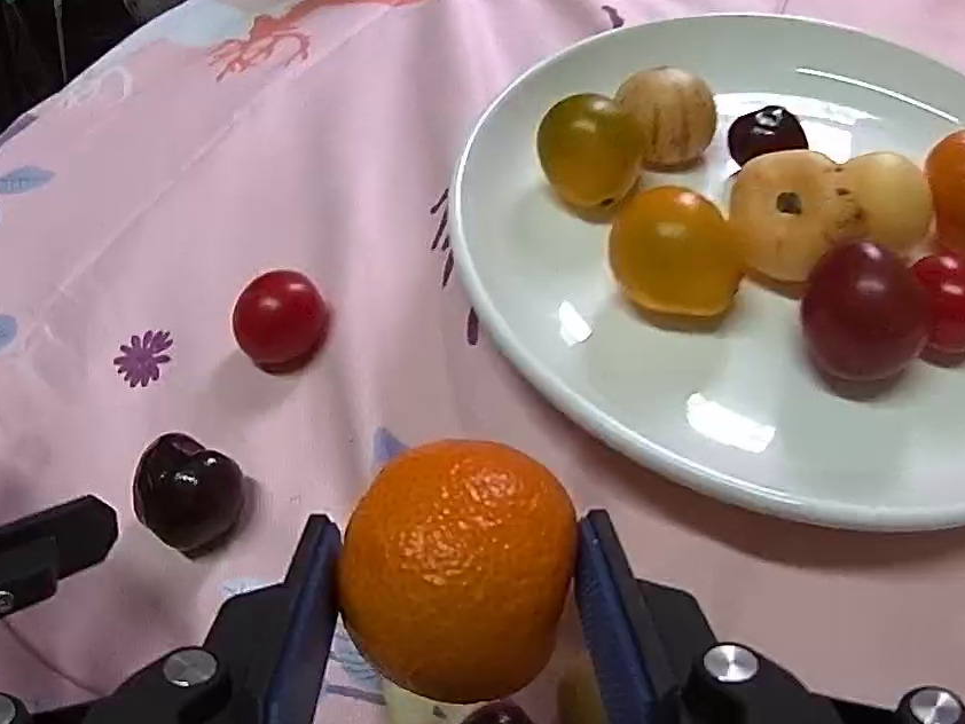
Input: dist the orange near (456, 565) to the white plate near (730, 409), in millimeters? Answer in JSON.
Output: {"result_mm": 119}
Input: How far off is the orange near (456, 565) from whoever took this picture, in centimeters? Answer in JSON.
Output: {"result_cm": 10.3}
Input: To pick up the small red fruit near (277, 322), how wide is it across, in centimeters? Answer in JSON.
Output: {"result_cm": 3.2}
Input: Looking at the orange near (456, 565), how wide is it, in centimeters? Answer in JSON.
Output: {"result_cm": 3.7}
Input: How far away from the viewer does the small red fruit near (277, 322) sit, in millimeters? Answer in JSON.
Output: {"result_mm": 229}
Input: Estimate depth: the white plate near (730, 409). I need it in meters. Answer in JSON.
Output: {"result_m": 0.192}
